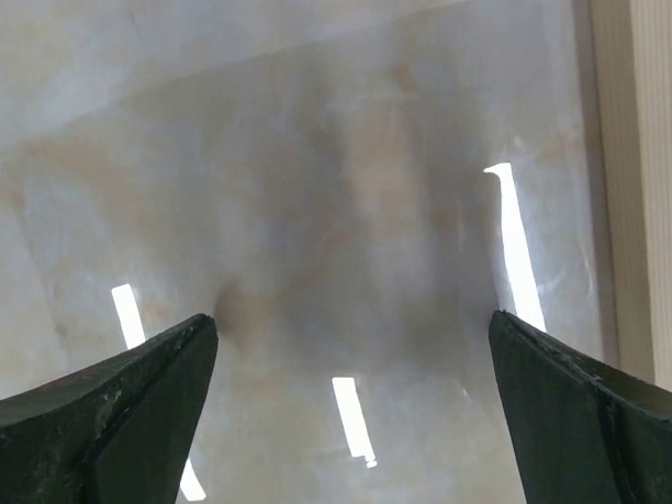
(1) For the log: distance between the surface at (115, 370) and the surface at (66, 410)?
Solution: Best guess: 0.8 inches.
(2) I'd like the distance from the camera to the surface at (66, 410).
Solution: Roughly 3.0 inches.
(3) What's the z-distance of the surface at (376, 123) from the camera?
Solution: Close to 5.4 inches.
